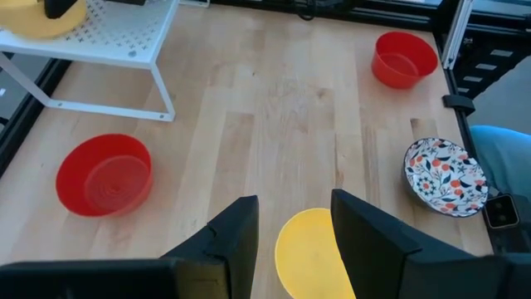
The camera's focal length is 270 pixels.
- Where would you grab the red bowl at <104, 181>, its left or right side, to pull it out toward the nearest side edge of the image?
- left
- If the patterned bowl at <443, 173> were pushed directly toward the centre of the photo, which way would it move in the image, right or left?
- left
